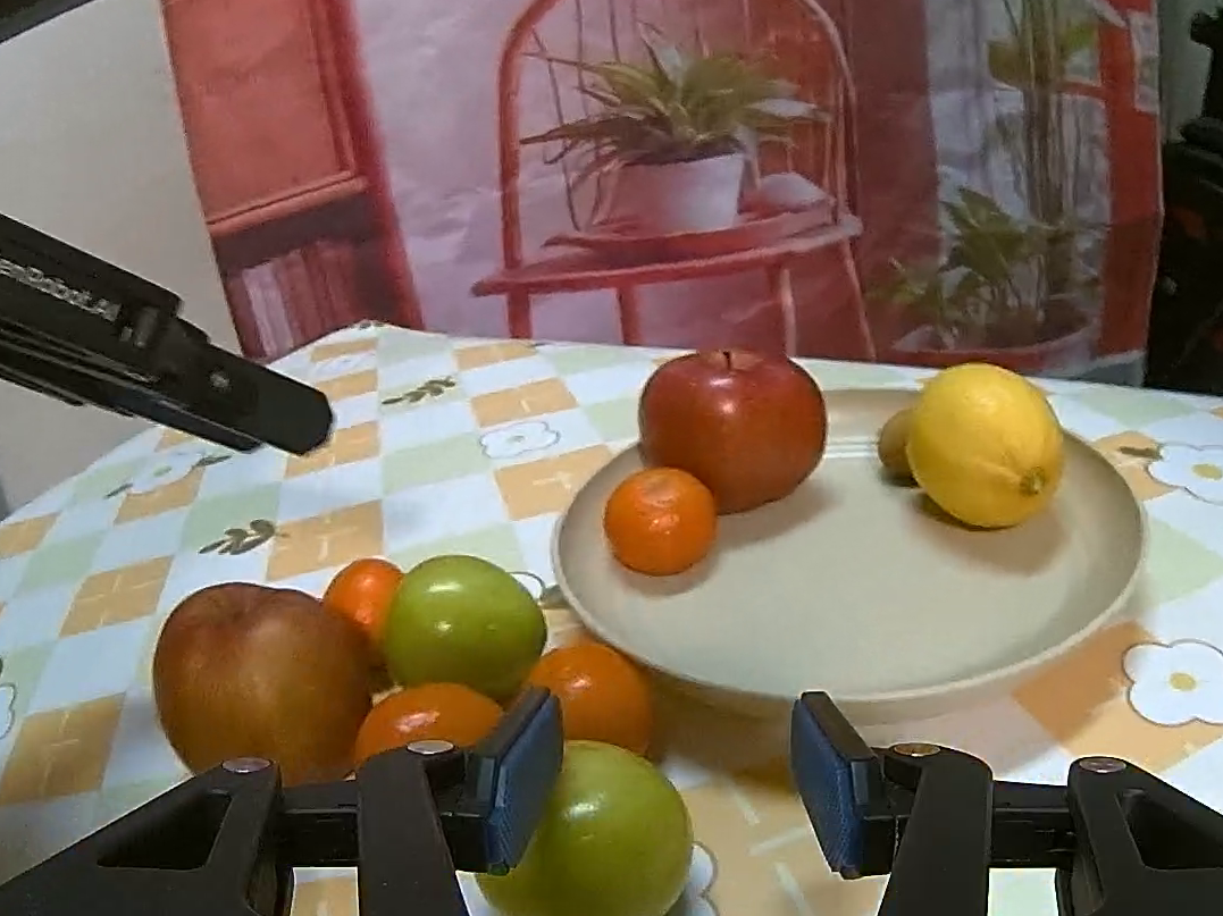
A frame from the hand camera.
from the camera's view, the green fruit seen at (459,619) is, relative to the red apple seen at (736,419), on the left.
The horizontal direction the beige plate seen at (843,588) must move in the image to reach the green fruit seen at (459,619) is left.
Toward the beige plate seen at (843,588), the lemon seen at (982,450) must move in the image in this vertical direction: down.
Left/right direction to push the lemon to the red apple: left.
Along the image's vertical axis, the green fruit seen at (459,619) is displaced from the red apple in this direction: down.
